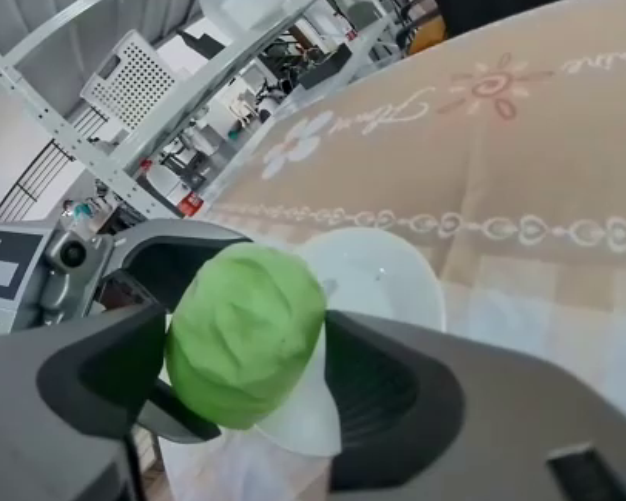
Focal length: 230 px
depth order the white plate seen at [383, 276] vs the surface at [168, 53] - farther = The surface at [168, 53].
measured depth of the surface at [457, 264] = 143 millimetres.
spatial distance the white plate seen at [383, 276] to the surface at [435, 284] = 36 millimetres.
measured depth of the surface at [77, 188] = 3853 millimetres.
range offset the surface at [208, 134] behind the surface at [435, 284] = 4122 millimetres.
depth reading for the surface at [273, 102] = 1599 millimetres.
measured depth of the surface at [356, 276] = 177 millimetres.
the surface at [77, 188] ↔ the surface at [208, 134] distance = 3959 millimetres.
